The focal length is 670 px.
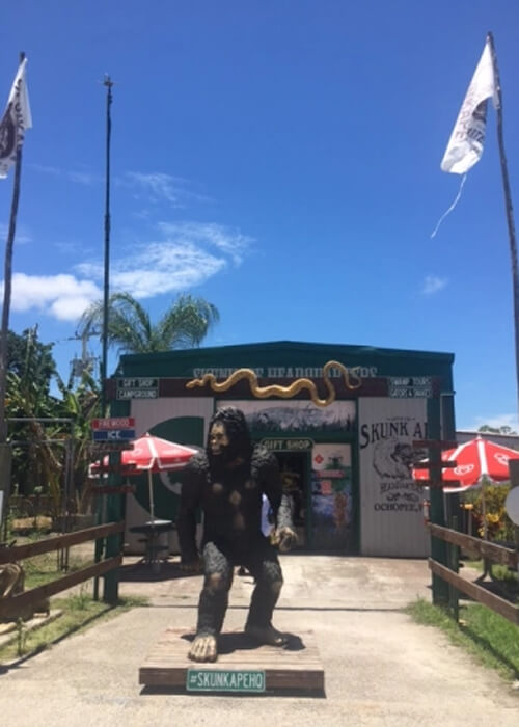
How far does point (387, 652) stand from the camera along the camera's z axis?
20.1ft

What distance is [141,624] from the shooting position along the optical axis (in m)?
7.31

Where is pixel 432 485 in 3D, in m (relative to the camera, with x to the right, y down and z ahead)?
(2.10, 1.48, 8.20)

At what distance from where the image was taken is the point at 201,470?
5.56 meters

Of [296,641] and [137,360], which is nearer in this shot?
[296,641]

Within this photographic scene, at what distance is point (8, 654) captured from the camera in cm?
582

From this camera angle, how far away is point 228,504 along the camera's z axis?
5449 mm

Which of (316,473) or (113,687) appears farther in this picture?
(316,473)

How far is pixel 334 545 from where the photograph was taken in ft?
47.0

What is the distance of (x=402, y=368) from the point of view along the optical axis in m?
14.4

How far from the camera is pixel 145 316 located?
2044 centimetres

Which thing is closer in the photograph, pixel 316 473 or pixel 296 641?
pixel 296 641

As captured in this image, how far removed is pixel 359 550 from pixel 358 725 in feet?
33.0

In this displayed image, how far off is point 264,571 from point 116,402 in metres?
4.80

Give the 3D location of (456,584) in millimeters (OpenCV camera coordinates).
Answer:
(2062, 2313, 7074)

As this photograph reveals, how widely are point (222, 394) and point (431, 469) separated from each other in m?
6.77

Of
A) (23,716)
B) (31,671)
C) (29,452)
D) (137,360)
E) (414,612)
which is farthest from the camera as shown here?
(29,452)

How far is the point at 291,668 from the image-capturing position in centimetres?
469

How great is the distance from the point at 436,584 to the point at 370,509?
5.74 meters

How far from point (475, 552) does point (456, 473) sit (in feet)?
11.7

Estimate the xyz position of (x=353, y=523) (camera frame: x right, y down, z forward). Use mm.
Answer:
(1999, 3413, 14359)

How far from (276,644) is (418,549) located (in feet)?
30.5

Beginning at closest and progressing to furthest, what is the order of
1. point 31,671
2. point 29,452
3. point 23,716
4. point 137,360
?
point 23,716 → point 31,671 → point 137,360 → point 29,452
